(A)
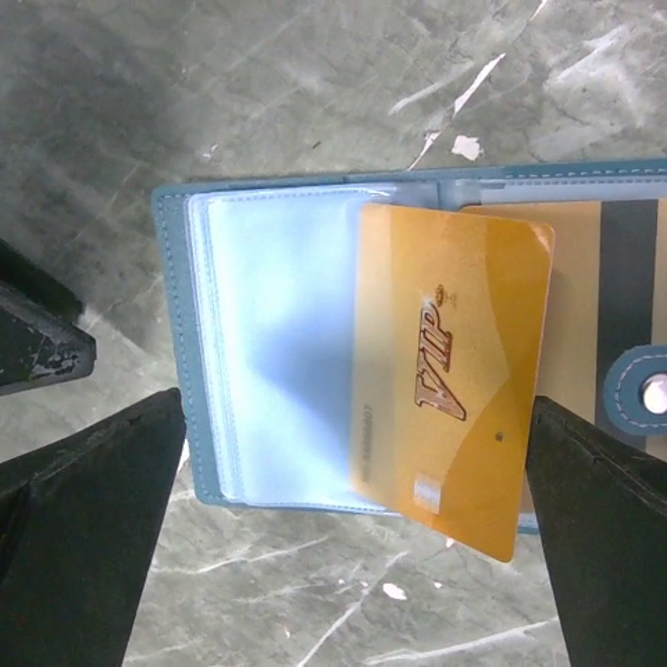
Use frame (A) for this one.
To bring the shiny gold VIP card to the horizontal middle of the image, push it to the left.
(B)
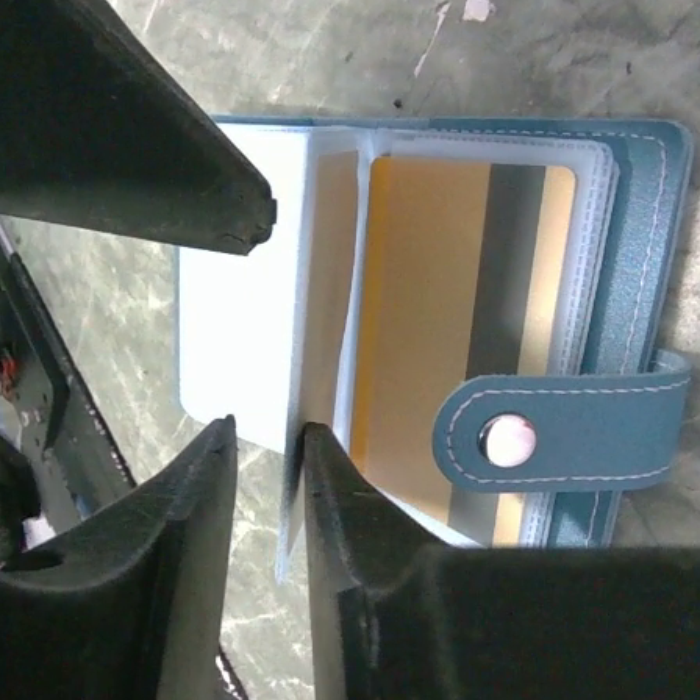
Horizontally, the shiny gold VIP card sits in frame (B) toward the right.
